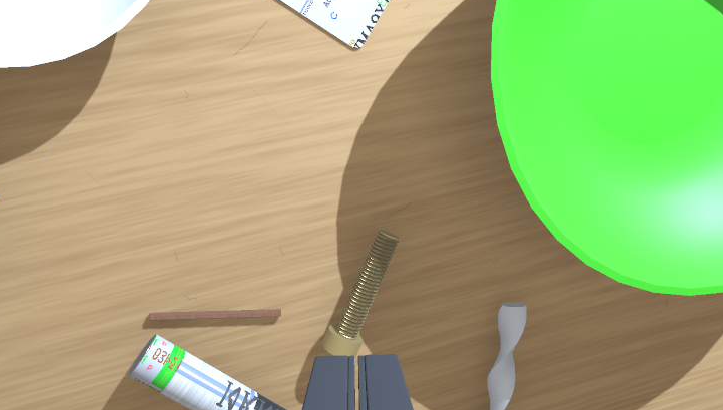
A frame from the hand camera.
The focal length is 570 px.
Question: Tell me how far into the scene the bowl at (x=651, y=118) sits, measured from the camera. Tell me briefly.
Answer: Close to 24.9 cm.

Question: How far back from the lens is pixel (x=387, y=275)? Tell me briefly.
Answer: 24.6 cm, roughly.

Question: In this picture, how far from the camera is the battery at (x=209, y=393)? Tell me briefly.
Answer: 22.3 cm or so.

Question: Is the bolt at (x=360, y=298) at less than 60 cm from the camera? Return a boolean.
Answer: True

Question: For this photo, is pixel (x=134, y=50) or pixel (x=669, y=63) closer to the camera? Tell me briefly.
Answer: It's pixel (x=134, y=50).

Question: Distance from the bolt at (x=360, y=298) to the bowl at (x=651, y=118)? Tell me briefly.
Answer: I get 15.0 cm.

